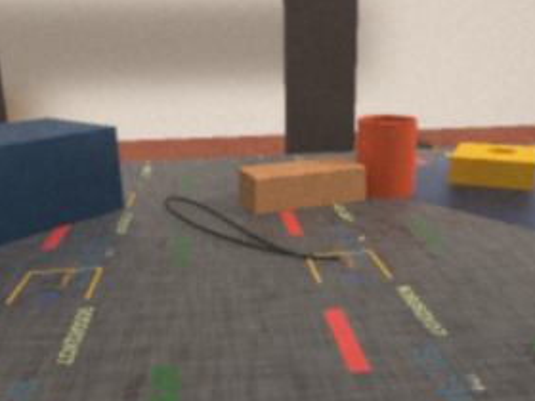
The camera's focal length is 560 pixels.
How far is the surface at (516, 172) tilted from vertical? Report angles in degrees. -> around 0 deg
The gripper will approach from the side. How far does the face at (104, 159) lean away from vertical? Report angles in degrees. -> around 0 deg
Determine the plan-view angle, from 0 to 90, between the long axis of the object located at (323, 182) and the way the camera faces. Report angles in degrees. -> around 70 deg
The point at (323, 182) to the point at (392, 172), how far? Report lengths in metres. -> around 0.086 m
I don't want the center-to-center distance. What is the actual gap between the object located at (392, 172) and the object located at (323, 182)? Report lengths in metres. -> around 0.008 m
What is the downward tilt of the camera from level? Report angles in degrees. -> around 16 deg
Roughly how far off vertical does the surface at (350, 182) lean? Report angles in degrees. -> around 0 deg
